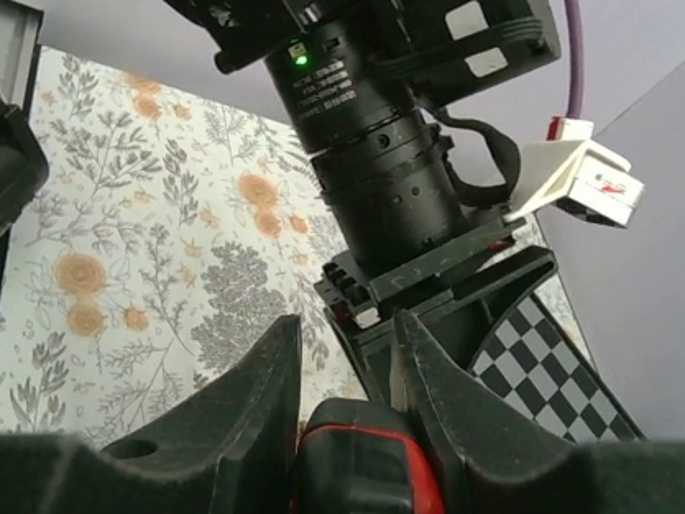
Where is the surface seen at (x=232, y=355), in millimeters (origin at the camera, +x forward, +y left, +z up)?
(558, 94, -84)

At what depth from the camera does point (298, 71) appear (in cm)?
26.6

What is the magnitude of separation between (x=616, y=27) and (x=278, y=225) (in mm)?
488

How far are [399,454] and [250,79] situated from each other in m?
0.720

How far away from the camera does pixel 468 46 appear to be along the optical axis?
241 mm

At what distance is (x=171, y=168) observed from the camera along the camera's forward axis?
63.6 centimetres

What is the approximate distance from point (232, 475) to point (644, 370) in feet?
2.832

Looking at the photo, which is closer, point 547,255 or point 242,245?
point 547,255

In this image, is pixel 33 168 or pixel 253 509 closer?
pixel 253 509

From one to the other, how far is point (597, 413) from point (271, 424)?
753mm

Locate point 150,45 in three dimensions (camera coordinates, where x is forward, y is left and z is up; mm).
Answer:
(698, 209, 231)

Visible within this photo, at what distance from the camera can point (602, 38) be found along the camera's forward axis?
792 millimetres

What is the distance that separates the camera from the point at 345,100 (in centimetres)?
26.6

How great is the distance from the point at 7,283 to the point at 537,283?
0.392 meters

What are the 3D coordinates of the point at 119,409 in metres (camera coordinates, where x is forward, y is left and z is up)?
(0.478, 0.164, -0.112)

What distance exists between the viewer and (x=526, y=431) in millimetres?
81

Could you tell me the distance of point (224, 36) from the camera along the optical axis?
0.250 meters

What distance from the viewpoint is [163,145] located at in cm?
64.7

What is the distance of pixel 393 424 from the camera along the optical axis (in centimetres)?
9.4

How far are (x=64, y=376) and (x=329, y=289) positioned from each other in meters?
0.262

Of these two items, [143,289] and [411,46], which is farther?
[143,289]

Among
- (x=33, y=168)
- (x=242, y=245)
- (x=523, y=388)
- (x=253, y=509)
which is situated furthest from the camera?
(x=523, y=388)

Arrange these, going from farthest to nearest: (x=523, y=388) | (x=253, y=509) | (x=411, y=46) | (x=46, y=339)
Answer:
(x=523, y=388), (x=46, y=339), (x=411, y=46), (x=253, y=509)
